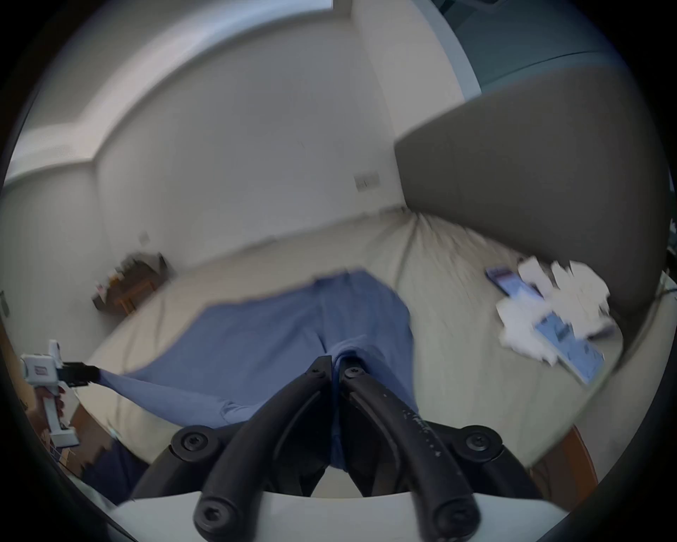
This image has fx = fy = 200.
range offset the spot at pixel (171, 294) behind the spot at pixel (495, 311):
64 centimetres.
range offset the spot at pixel (275, 157) behind the spot at pixel (396, 337):
92 centimetres.
range offset the spot at pixel (303, 123) behind the spot at pixel (274, 350):
79 centimetres.
measured depth of the spot at pixel (323, 175):
133 centimetres.
